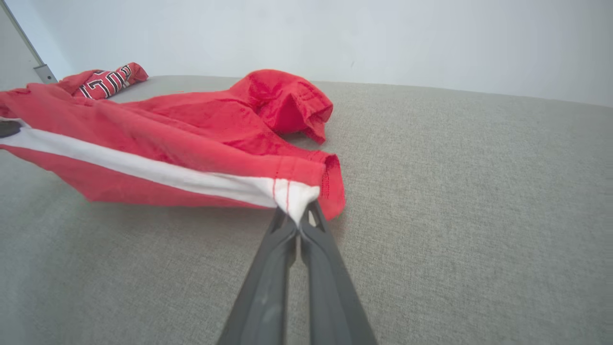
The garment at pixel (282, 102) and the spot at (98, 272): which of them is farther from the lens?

garment at pixel (282, 102)

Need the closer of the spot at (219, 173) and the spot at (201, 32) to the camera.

spot at (219, 173)

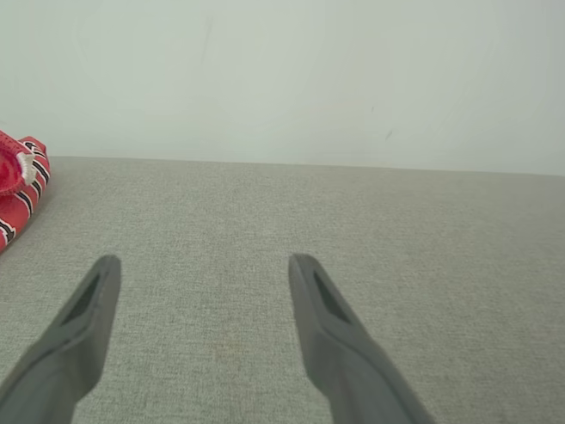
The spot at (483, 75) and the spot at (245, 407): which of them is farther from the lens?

spot at (483, 75)

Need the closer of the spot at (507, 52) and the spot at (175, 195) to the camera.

spot at (175, 195)

